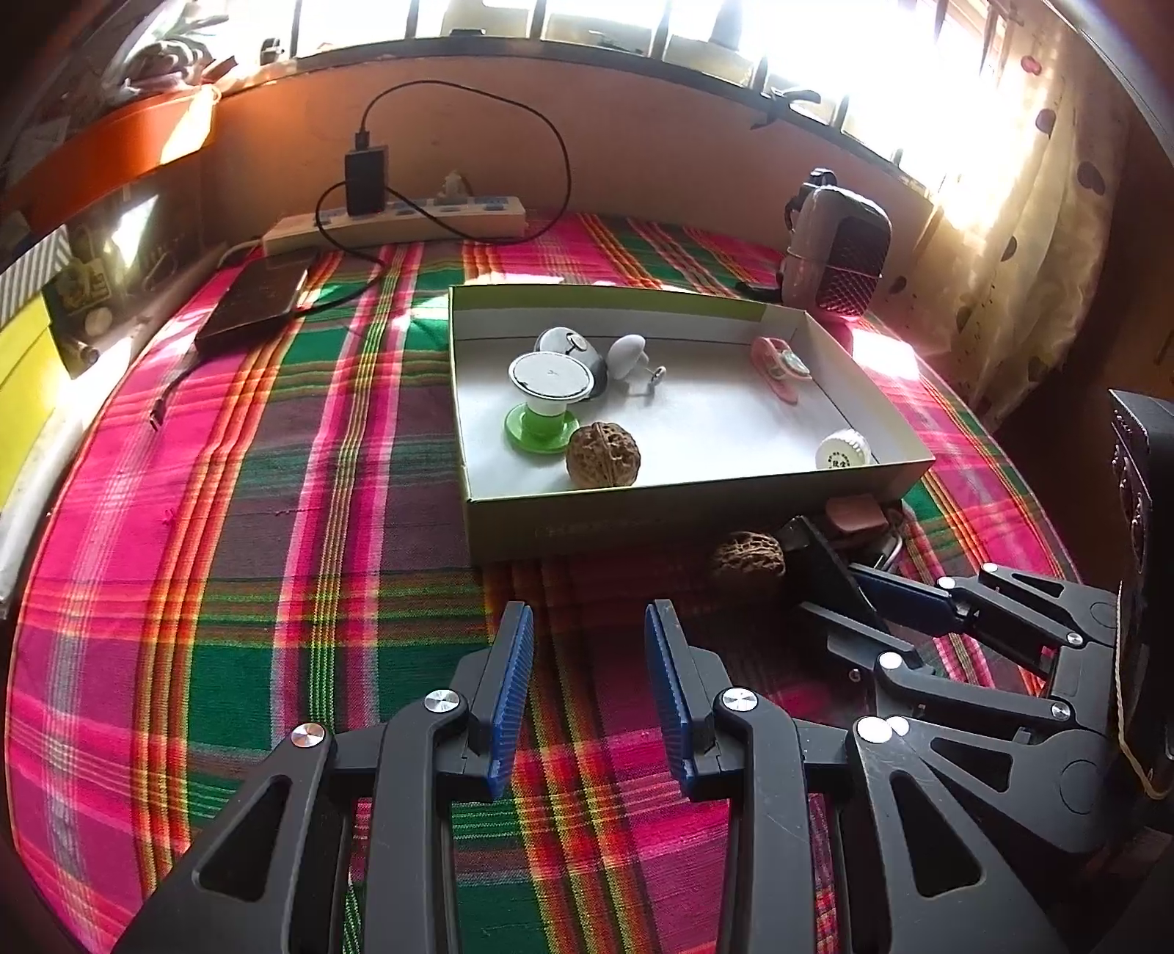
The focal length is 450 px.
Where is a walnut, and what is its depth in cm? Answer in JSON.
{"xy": [601, 452], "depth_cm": 16.5}
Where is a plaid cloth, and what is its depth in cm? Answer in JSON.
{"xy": [246, 571], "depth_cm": 13.3}
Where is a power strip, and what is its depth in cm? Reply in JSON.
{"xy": [486, 216], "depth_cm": 34.6}
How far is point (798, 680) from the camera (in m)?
0.144
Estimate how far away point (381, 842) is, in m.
0.044
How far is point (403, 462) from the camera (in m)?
0.177
